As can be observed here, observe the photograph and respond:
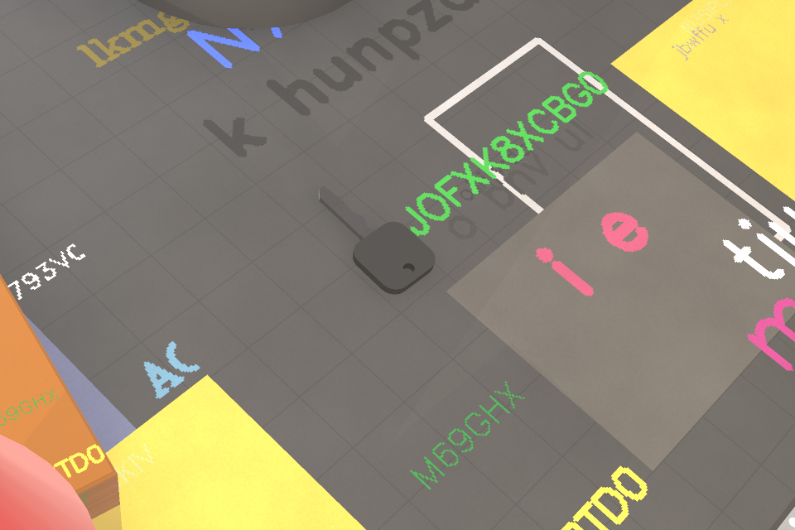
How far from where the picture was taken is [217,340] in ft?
1.201

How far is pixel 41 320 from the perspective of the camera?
1.182 ft

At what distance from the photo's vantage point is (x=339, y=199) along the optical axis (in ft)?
1.321

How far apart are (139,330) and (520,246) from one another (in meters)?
0.134

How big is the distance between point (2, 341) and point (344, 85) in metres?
0.189

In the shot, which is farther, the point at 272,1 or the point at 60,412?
the point at 272,1

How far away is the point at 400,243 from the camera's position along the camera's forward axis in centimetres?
39.6

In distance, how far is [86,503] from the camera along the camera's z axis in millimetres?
277

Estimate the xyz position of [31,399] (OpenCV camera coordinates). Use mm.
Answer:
(-89, 33, 281)

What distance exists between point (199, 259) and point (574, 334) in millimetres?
128

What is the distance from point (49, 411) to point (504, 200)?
19.4 cm

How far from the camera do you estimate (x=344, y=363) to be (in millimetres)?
369

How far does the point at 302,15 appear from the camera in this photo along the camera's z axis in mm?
444

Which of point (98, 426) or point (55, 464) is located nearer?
point (55, 464)

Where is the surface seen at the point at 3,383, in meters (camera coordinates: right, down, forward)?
(-0.096, 0.029, 0.282)

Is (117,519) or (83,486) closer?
(83,486)

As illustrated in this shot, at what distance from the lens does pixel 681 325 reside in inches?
15.71
